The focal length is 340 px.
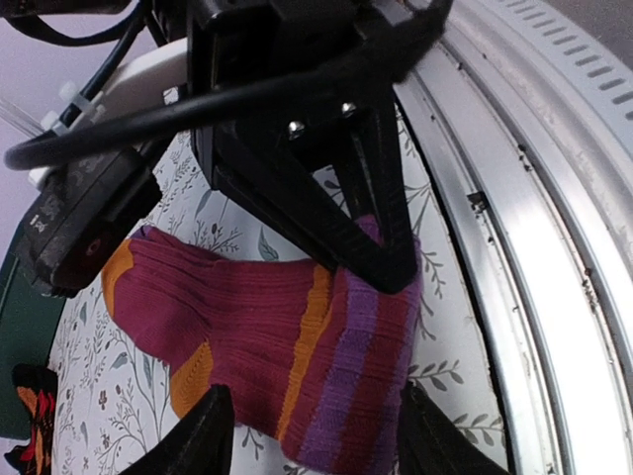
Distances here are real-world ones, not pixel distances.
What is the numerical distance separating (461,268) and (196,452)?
0.377 feet

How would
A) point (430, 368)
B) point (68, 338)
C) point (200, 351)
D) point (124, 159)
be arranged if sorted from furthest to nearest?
point (68, 338) > point (200, 351) > point (430, 368) > point (124, 159)

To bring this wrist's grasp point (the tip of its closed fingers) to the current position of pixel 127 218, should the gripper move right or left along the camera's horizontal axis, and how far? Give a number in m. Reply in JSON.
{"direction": "left", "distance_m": 0.061}

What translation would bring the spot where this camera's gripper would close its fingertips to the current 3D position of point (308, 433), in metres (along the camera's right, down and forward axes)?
(-0.002, 0.011, -0.001)

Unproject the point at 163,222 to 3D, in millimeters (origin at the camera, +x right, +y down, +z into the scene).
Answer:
(-128, -9, 268)

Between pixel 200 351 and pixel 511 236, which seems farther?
pixel 200 351

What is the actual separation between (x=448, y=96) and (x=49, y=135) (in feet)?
0.596

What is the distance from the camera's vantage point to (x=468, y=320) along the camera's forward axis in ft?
0.372

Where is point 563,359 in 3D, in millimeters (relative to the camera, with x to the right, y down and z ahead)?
(85, 43, 88)

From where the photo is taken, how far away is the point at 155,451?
0.187 feet

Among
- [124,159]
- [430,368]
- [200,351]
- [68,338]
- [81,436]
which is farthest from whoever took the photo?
[68,338]

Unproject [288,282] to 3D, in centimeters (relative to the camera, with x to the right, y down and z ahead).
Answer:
(-1.2, 2.3, 15.4)

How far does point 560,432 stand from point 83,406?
13.40 inches

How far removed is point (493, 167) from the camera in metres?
0.133

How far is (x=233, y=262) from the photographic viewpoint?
17.7 centimetres

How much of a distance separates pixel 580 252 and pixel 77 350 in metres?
0.401

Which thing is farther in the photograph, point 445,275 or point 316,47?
point 445,275

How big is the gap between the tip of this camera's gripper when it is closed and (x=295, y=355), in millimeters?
39

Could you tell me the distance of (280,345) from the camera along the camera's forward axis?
0.453 ft

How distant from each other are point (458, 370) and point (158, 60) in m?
0.146

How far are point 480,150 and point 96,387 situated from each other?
326 mm

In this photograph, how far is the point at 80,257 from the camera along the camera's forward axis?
0.087 metres

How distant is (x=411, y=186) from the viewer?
15.3 cm

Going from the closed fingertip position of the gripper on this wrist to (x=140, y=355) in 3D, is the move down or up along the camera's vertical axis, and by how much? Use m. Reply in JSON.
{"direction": "down", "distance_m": 0.036}

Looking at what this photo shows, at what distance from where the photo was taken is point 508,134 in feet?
0.449

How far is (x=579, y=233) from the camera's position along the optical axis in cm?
10.1

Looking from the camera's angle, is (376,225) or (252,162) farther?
(376,225)
